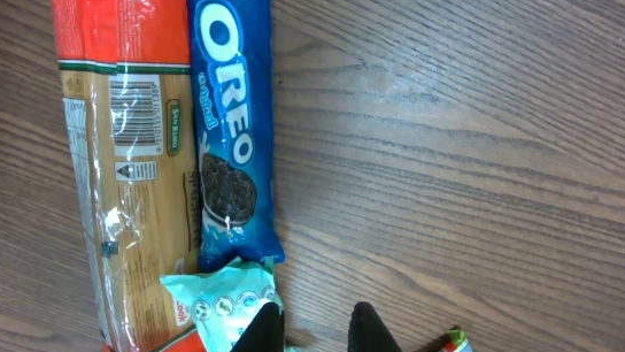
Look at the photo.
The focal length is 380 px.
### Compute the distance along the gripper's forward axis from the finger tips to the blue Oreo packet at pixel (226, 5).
14.7 centimetres

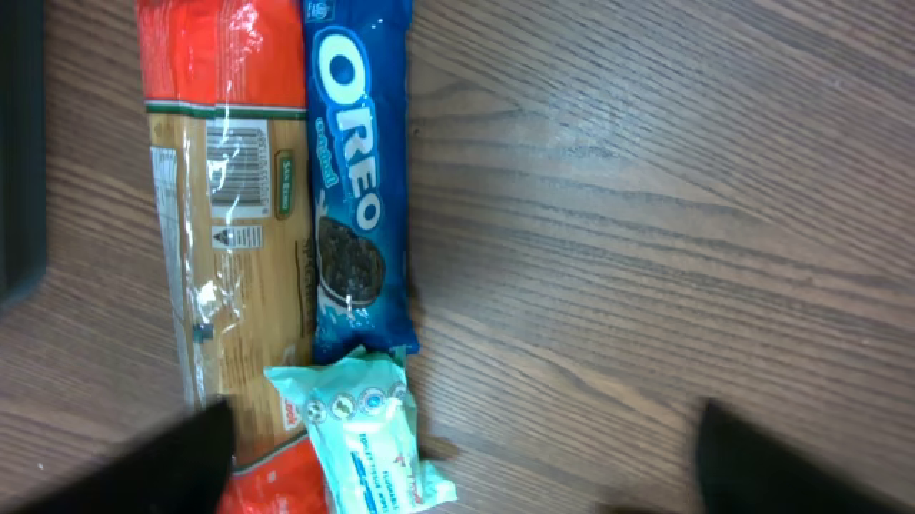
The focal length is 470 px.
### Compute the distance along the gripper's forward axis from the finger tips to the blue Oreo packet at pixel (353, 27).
15.2 centimetres

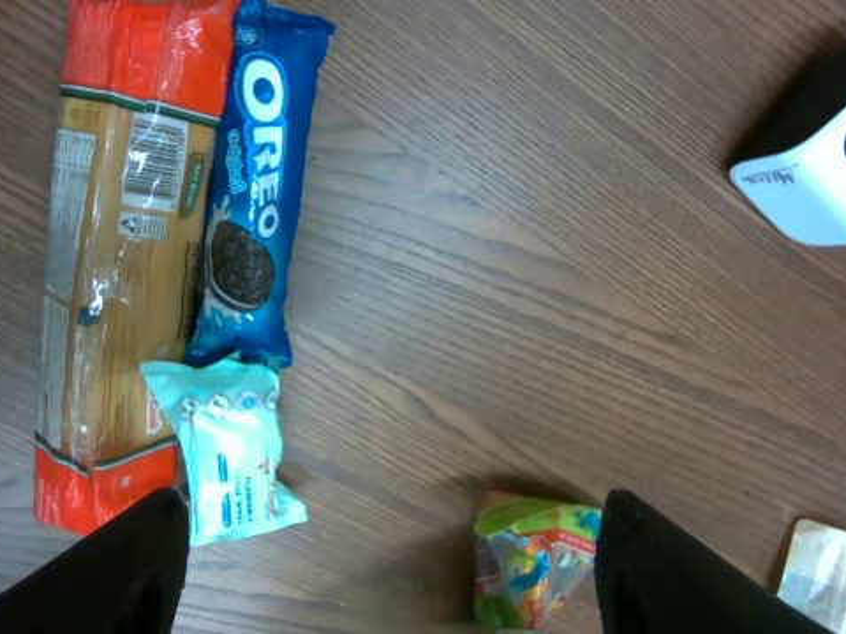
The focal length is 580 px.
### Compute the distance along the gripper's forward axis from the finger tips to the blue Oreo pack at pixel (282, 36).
24.7 centimetres

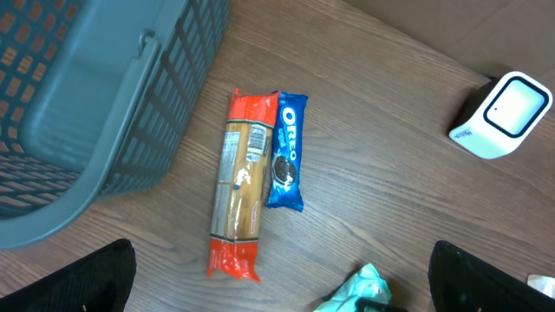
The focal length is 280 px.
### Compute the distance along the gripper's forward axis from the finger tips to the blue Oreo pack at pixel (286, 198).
29.7 centimetres

